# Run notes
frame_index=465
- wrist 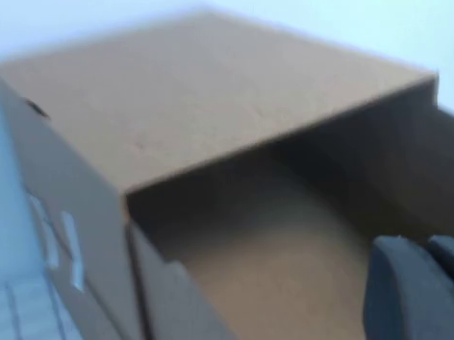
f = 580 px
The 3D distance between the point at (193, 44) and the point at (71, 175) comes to 210 millimetres.
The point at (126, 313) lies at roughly 419 millimetres from the camera.
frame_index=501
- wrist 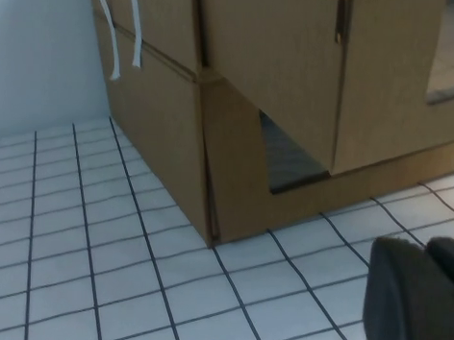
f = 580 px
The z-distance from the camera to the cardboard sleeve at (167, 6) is 417 millimetres.
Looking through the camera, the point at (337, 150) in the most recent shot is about 269 millimetres away.
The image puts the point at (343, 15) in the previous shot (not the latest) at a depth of 773 millimetres.
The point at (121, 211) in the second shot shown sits 525 millimetres from the camera.
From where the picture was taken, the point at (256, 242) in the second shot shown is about 463 millimetres away.
